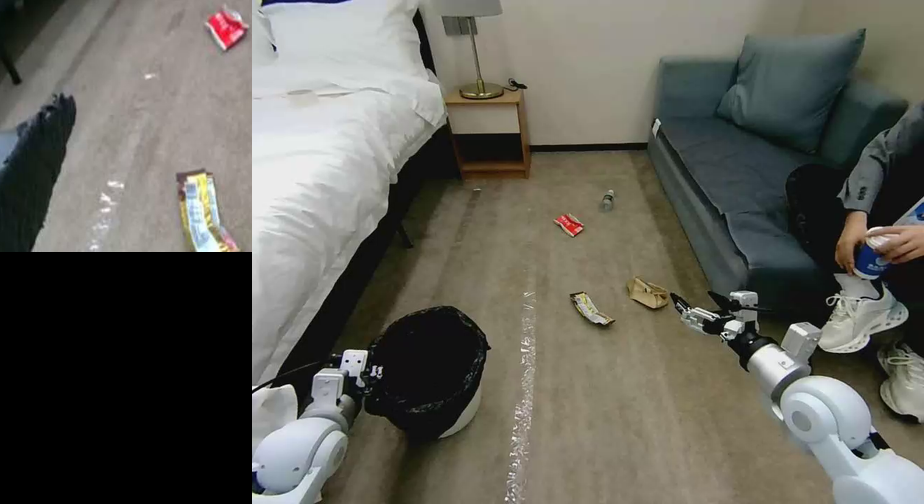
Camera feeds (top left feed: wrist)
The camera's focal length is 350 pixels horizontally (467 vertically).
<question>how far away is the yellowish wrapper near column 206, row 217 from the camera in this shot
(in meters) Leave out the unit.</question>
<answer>0.653</answer>
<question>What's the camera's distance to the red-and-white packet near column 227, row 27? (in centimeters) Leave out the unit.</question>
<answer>102.5</answer>
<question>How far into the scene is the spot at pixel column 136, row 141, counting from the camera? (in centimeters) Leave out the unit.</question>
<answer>88.3</answer>
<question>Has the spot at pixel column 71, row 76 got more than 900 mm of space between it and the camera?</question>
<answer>yes</answer>
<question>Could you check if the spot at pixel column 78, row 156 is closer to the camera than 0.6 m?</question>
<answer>no</answer>
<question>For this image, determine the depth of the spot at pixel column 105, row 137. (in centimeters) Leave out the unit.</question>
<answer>94.0</answer>
